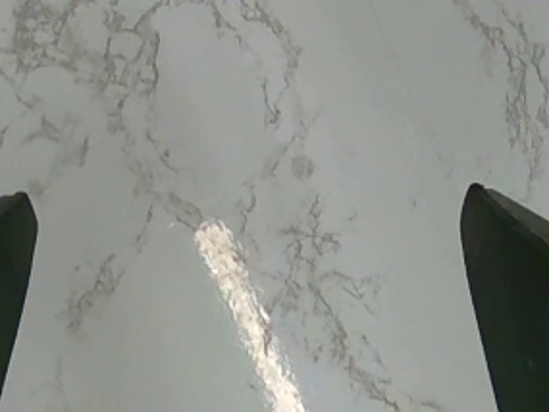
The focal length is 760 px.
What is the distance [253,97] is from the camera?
39.0 cm

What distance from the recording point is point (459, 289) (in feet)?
1.382

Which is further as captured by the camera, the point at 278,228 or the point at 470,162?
the point at 470,162

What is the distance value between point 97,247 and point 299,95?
0.131m

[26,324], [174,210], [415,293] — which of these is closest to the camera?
[26,324]

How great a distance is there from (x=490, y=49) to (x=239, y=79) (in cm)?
15.9

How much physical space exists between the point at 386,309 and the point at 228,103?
13.5 centimetres

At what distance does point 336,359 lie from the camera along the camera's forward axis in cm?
39.3

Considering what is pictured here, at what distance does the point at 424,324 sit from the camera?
0.412 metres

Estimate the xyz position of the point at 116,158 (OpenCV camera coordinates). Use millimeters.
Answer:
(-77, -23, 364)

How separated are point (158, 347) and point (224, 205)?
0.246ft

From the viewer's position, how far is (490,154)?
0.437 m

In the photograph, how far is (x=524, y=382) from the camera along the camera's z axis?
0.119 meters

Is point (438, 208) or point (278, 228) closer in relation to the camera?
point (278, 228)

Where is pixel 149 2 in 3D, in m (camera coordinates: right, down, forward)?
(-0.064, -0.104, 0.376)

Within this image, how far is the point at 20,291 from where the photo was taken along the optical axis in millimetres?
142

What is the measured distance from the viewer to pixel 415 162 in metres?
0.419

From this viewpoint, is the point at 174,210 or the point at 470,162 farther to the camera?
the point at 470,162

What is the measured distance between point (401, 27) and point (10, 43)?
8.42 inches

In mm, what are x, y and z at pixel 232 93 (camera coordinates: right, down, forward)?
(-22, -58, 387)

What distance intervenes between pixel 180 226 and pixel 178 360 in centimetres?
6.3

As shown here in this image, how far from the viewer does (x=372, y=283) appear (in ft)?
1.324

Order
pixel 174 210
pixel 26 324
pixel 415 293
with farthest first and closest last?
1. pixel 415 293
2. pixel 174 210
3. pixel 26 324
